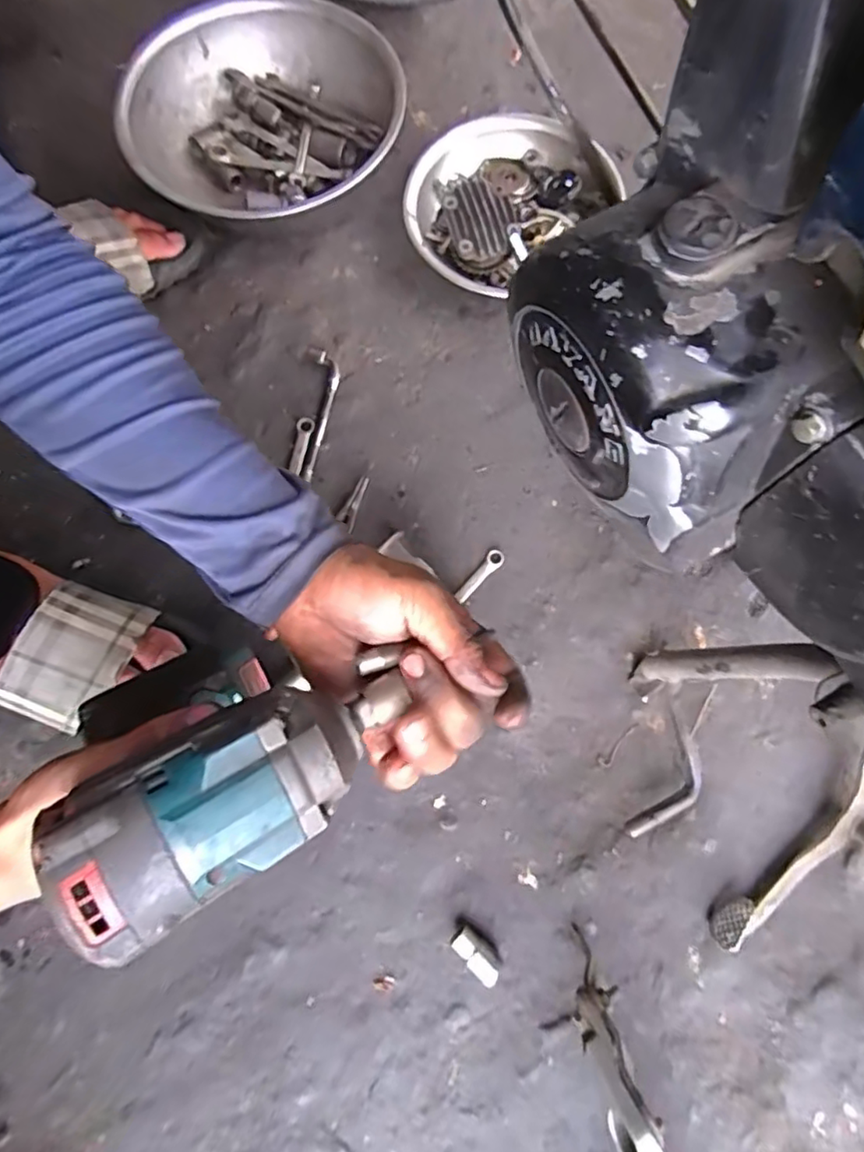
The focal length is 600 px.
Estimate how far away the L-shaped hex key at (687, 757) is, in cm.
48.1
